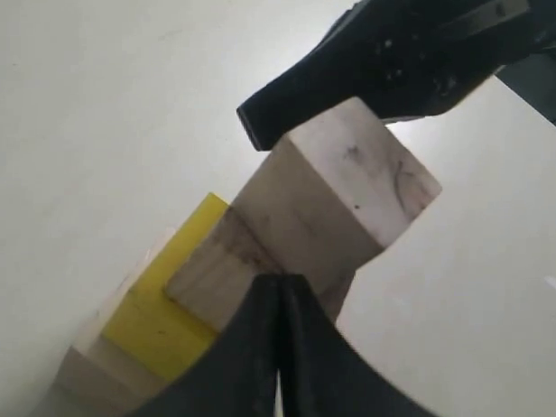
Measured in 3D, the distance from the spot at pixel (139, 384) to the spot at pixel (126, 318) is 4.3 centimetres.
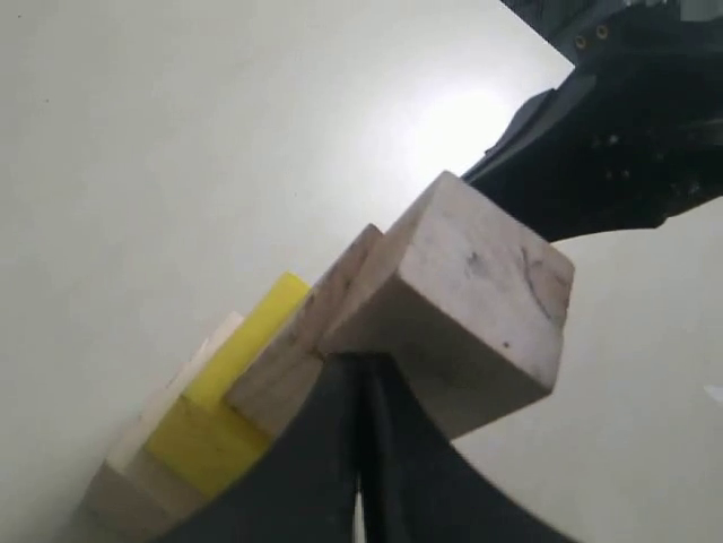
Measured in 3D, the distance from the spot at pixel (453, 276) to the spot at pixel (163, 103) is 33.7 centimetres.
